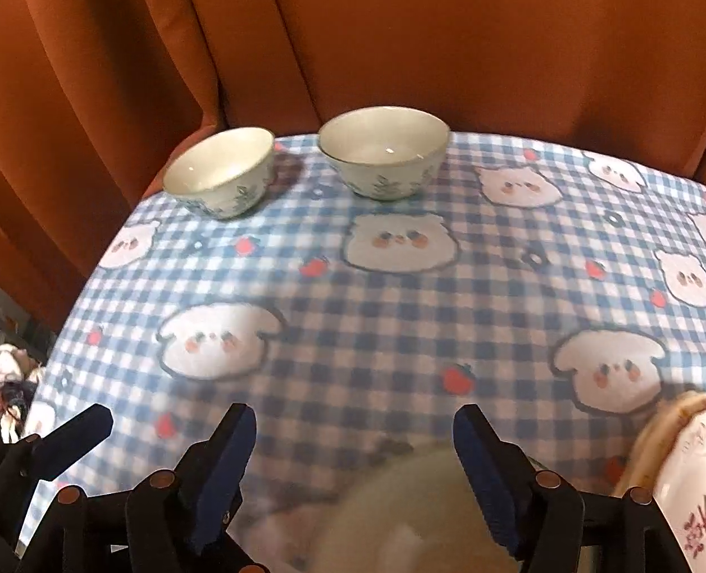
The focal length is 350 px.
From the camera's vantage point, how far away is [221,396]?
0.773ft

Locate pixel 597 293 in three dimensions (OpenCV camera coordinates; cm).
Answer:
(21.7, 0.0, 25.1)

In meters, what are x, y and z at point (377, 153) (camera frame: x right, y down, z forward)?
(0.025, -0.142, 0.348)

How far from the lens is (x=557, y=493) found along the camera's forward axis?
6.2 centimetres

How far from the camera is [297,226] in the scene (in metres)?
0.334

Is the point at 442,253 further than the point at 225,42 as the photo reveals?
No

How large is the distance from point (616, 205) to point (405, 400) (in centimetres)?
34.8

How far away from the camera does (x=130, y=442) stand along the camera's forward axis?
21.7 cm

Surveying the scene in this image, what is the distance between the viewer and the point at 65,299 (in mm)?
725

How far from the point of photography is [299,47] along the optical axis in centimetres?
34.4

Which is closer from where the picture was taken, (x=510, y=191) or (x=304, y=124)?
(x=510, y=191)

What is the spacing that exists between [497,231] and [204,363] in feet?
0.934

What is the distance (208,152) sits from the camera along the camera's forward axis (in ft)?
1.166

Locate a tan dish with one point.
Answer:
(654,441)

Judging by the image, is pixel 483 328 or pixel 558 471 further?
pixel 483 328

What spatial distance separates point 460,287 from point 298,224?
0.166 metres

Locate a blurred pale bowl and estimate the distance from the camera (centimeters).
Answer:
[413,548], 15.5 centimeters

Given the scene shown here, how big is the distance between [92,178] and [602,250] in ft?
2.348

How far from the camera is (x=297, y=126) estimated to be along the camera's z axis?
0.444 m
